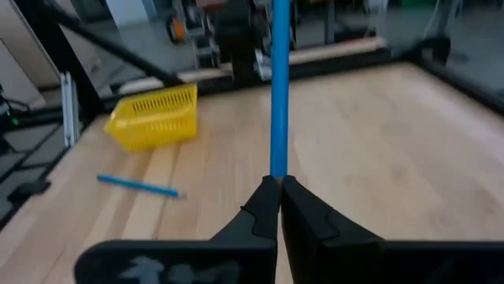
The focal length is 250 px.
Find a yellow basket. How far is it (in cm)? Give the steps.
Position in the image: (153, 117)
Opposite edges: (104, 128), (196, 110)
Size in the image = sqrt((196 - 104)^2 + (128 - 110)^2) = 94 px
True size ≈ 15.3 cm
Distance = focal length * true size / size in the image = 250 * 15.3 / 94 = 40.7 cm
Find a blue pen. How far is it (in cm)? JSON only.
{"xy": [134, 184], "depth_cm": 37.1}
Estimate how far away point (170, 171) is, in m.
0.387
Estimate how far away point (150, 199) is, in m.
0.346
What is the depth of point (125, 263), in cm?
3.5
